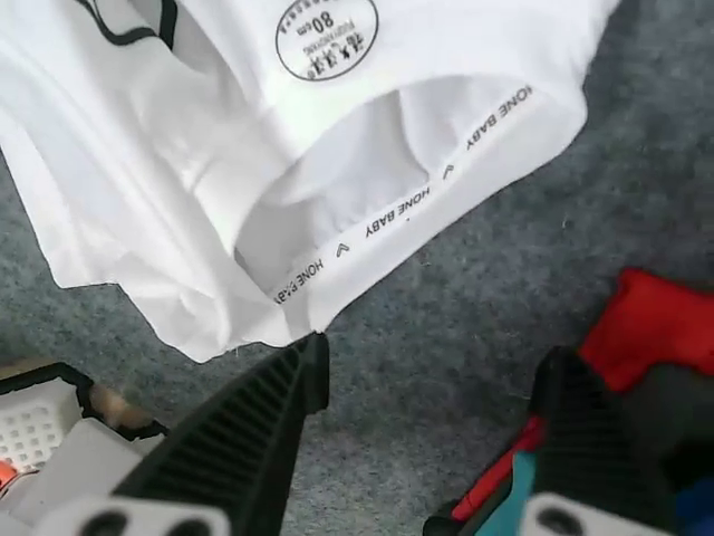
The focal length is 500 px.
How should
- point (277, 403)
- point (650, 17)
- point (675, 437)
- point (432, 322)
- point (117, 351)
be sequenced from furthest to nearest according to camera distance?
point (117, 351) → point (432, 322) → point (675, 437) → point (650, 17) → point (277, 403)

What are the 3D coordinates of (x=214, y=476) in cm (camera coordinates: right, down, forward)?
(-2.5, 3.5, 8.4)

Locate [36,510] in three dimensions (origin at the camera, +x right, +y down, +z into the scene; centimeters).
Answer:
(-14.4, 10.5, 21.8)

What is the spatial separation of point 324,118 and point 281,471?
0.361 feet

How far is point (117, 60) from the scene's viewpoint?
0.512ft

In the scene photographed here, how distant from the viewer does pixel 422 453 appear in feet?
0.803

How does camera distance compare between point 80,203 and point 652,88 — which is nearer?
point 652,88

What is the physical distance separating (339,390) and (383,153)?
0.370 feet

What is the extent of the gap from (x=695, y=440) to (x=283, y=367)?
140mm

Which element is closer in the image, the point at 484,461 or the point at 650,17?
the point at 650,17

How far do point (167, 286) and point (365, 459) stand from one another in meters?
0.129

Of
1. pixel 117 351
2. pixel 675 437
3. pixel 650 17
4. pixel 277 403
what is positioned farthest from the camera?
pixel 117 351

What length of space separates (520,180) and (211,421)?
0.125 metres

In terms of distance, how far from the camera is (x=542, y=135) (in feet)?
0.527

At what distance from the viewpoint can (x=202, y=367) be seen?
0.758ft

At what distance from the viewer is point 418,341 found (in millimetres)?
210

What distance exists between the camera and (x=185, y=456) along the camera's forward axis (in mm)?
87

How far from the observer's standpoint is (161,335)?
21.0 centimetres

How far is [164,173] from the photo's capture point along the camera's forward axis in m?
0.165

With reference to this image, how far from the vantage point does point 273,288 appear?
0.202 meters

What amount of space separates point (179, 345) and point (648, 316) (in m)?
0.179

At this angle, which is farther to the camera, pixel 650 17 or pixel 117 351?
pixel 117 351

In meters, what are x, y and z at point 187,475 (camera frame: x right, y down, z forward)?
(-0.029, 0.034, 0.083)
